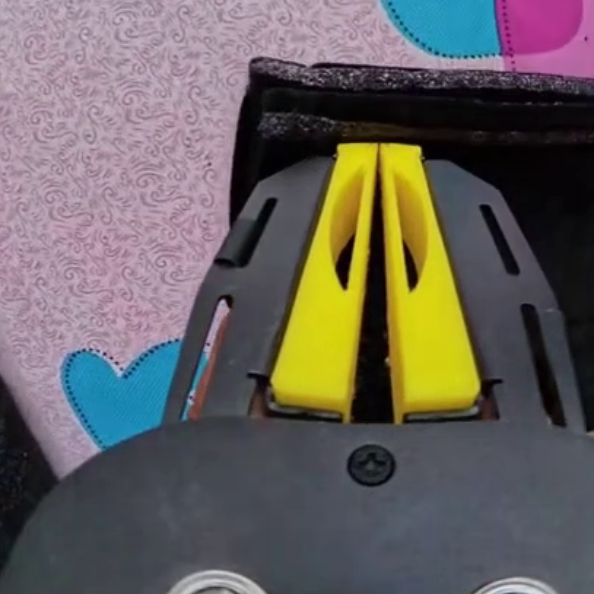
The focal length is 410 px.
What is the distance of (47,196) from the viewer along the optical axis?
0.665 ft

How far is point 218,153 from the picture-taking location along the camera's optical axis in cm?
19.7

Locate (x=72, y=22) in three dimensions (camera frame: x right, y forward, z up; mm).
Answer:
(-128, 170, 133)

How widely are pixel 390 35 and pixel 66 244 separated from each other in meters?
0.210

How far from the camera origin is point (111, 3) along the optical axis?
0.551 feet

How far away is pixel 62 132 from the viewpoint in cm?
19.1

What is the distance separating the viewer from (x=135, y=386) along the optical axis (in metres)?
0.241

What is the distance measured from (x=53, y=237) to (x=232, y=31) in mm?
149

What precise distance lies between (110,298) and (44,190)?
6.8 centimetres

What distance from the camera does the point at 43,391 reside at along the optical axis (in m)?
0.244

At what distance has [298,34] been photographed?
17.7 cm

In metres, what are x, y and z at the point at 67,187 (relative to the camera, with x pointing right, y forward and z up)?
(-0.125, 0.201, 0.050)

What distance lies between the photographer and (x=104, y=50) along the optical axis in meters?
0.177

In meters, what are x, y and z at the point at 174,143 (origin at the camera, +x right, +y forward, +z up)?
(-0.064, 0.195, 0.073)

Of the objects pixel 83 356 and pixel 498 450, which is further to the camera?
pixel 83 356

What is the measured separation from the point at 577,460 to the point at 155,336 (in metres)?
0.213

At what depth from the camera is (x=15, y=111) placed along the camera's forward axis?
18.6 centimetres

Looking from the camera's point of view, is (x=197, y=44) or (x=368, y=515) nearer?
(x=368, y=515)

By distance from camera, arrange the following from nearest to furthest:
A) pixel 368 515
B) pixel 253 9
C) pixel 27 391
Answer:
pixel 368 515, pixel 253 9, pixel 27 391

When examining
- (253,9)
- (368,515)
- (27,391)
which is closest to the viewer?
(368,515)

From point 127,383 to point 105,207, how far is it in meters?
0.102

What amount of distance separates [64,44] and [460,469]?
0.244 m
